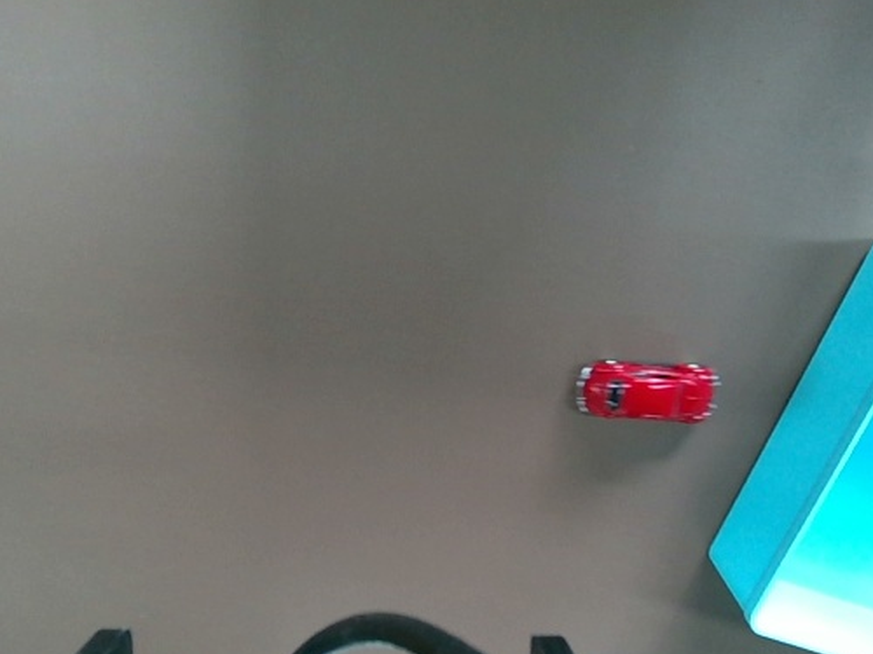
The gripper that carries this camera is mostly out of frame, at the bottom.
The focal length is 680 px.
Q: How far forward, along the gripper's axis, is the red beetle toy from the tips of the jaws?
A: Projected onto the approach axis, the distance from the fingertips to the red beetle toy comes to 14.3 in.
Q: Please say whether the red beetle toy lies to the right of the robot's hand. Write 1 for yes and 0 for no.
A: 1
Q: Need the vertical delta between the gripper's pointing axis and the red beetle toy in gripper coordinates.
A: On the wrist cam picture, the red beetle toy is away from where the fingers aim, vertically, by 1.1 in up.
